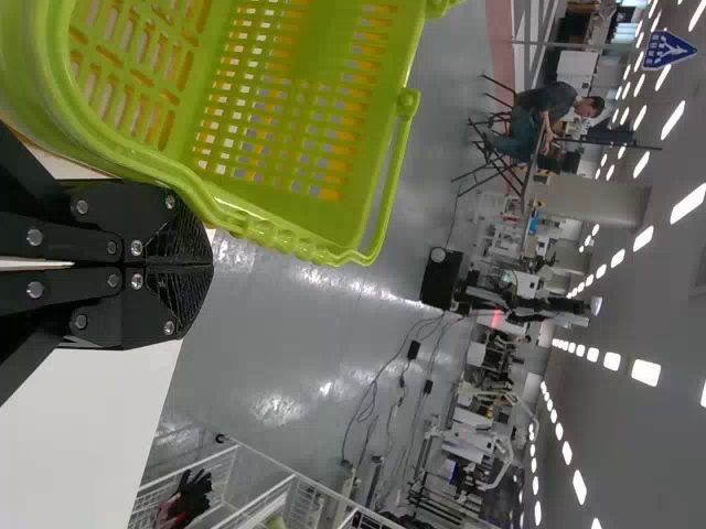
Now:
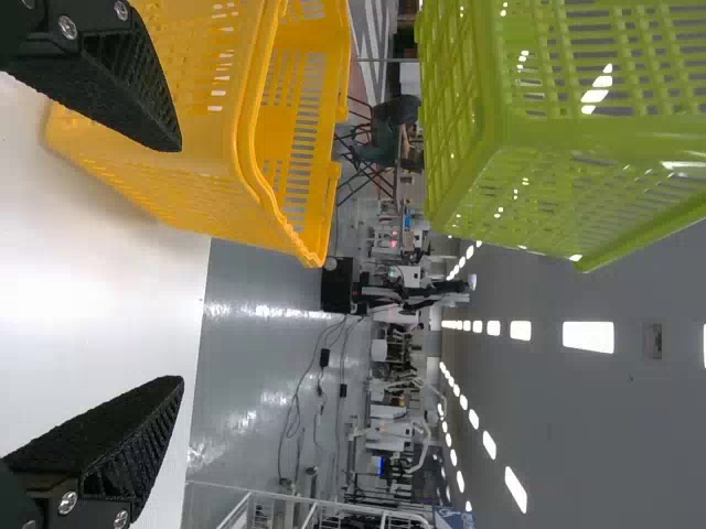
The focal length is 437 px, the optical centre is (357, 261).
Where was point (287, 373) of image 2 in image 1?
[370, 356]
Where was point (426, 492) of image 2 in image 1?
[497, 511]
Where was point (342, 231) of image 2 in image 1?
[459, 224]
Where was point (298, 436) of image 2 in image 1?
[369, 423]
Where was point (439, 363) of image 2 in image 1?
[540, 382]
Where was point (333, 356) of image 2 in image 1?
[424, 350]
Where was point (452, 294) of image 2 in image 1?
[568, 315]
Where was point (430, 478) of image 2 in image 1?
[505, 499]
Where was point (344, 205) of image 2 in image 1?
[466, 196]
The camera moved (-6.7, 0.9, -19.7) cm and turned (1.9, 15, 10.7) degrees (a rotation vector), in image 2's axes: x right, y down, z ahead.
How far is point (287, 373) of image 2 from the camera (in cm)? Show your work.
Same point in image 1: (370, 356)
Lens distortion: small
Corrected for the turn = (370, 356) rotated by (-1.9, -15, -10.7) degrees = (274, 380)
Disparity in x = 274 - 287 = -13 px
Pixels from centre = 274 - 357 = -83 px
Depth = (focal length × move right - pixels from centre × move ahead) / disparity = (437 × (-6.7) - (-83) × (-19.7)) / (-13) = (-2927.9 - 1635.1) / (-13) = -4563 / (-13) = 351.0 cm
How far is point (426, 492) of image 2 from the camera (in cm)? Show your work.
Same point in image 1: (497, 511)
Lens distortion: small
Corrected for the turn = (497, 511) rotated by (-1.9, -15, -10.7) degrees = (423, 496)
Disparity in y = 496 - 492 = 4 px, too small to triangulate
Estimated depth ≈ 790.5 cm
